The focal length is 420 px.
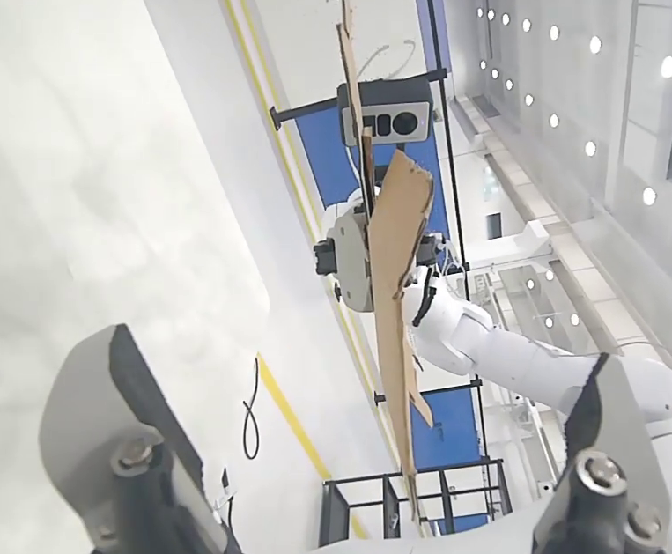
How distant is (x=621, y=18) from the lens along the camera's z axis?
4393mm

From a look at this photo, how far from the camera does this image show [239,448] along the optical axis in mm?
1673

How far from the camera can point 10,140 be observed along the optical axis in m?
0.334

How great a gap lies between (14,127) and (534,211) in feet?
21.467

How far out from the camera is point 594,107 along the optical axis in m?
5.116

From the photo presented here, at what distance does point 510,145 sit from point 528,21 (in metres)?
1.666

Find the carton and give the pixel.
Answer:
(393, 277)

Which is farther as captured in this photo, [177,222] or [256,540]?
[256,540]

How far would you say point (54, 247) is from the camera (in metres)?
0.351

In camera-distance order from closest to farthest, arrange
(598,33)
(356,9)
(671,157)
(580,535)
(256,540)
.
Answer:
(580,535), (256,540), (356,9), (671,157), (598,33)

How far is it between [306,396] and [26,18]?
2323 millimetres

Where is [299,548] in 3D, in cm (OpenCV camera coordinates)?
(-18.9, 132.9, 192.7)

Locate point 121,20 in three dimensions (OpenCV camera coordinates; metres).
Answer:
(-0.234, -0.280, 0.509)

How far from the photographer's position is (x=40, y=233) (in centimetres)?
34.1

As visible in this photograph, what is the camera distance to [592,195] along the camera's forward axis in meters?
5.590

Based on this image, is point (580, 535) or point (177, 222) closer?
point (580, 535)

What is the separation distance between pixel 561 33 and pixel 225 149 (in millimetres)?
5399

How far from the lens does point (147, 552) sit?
6.3 cm
